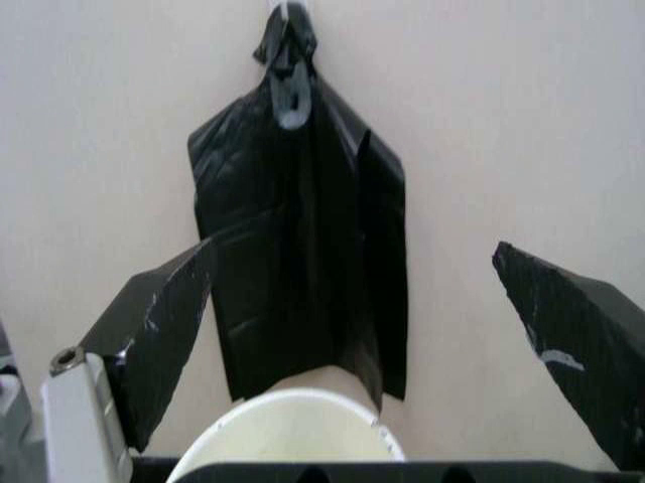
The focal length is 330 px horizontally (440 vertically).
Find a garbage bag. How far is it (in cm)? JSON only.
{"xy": [300, 188], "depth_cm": 44.4}
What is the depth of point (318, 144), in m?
0.426
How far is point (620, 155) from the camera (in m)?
0.426
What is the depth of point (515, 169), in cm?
44.5
